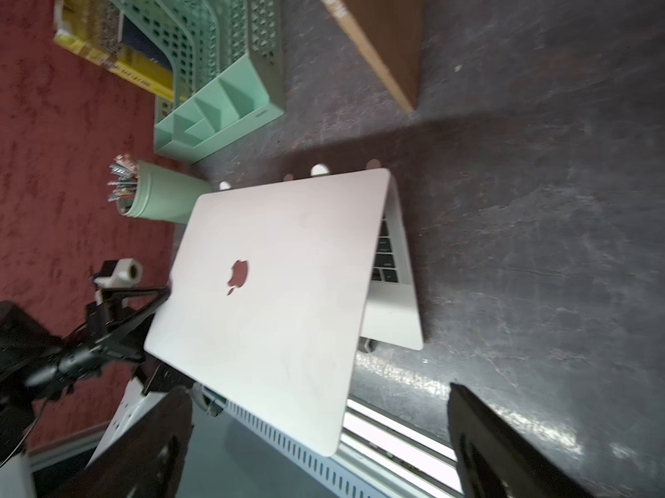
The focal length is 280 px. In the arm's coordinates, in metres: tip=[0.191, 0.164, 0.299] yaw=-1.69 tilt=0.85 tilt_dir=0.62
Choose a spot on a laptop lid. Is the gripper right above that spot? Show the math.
Laptop lid: at (257, 325)
Going straight down, the gripper lands at: (467, 319)
Gap right in the image ~ -0.150 m
Gap up in the image ~ -0.001 m
Image right, in the arm's axes = (cos(yaw), sin(yaw)) = (cos(-1.69), sin(-1.69)) = (-0.119, -0.993)
Image up, in the arm's axes = (-sin(yaw), cos(yaw)) = (0.993, -0.119)
Move = gap right * image right + gap up * image up = -0.150 * (-0.119, -0.993) + (-0.001) * (0.993, -0.119) = (0.017, 0.149) m
Goal = tip + move = (0.191, 0.164) + (0.017, 0.149) = (0.208, 0.313) m
Distance to move = sqrt(0.017**2 + 0.149**2) = 0.150 m
Lined up (within 0.02 m)? 0.150 >= 0.02, so no
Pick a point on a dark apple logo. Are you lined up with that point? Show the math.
Dark apple logo: at (237, 281)
Going straight down, the gripper lands at: (467, 319)
Gap right in the image ~ -0.195 m
Gap up in the image ~ 0.038 m
Image right, in the arm's axes = (cos(yaw), sin(yaw)) = (cos(-1.69), sin(-1.69)) = (-0.119, -0.993)
Image up, in the arm's axes = (-sin(yaw), cos(yaw)) = (0.993, -0.119)
Move = gap right * image right + gap up * image up = -0.195 * (-0.119, -0.993) + 0.038 * (0.993, -0.119) = (0.061, 0.189) m
Goal = tip + move = (0.191, 0.164) + (0.061, 0.189) = (0.252, 0.353) m
Distance to move = sqrt(0.061**2 + 0.189**2) = 0.199 m
Lined up (within 0.02 m)? 0.199 >= 0.02, so no
